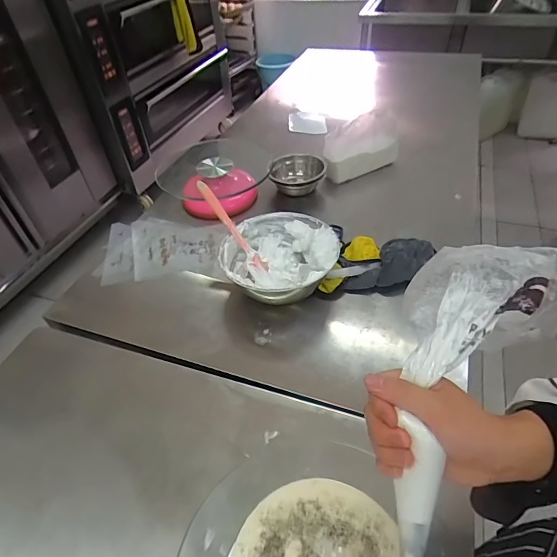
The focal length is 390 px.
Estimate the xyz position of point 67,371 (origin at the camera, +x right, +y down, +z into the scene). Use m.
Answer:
(-0.362, 0.160, 0.674)

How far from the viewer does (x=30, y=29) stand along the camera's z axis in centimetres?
145.9

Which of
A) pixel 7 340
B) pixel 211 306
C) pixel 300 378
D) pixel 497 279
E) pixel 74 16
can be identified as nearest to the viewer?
pixel 497 279

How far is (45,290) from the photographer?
1848mm

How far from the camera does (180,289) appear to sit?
80.1cm

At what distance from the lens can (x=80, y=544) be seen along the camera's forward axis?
1.623 feet

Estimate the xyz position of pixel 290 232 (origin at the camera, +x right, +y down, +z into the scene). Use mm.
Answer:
(25, -94, 813)

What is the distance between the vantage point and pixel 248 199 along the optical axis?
994 millimetres

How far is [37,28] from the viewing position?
1473 mm

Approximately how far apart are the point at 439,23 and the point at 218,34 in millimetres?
1245

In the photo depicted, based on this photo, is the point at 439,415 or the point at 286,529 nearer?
the point at 439,415

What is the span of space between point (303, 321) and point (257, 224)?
223mm

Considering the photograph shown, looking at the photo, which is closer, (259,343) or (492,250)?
(492,250)

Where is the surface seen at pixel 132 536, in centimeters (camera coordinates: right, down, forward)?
(-18.7, 33.1, 50.3)

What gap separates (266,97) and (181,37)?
0.611m

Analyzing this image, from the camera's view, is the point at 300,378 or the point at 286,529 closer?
the point at 286,529

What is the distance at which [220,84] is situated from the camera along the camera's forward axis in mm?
2530

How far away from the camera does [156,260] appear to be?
2.843ft

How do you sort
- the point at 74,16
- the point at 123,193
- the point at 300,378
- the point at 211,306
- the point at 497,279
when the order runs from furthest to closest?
the point at 123,193, the point at 74,16, the point at 211,306, the point at 300,378, the point at 497,279

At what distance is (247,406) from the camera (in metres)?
0.615

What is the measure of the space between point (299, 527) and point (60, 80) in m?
1.867

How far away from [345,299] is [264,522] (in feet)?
1.551

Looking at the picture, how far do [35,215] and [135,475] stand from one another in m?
1.481
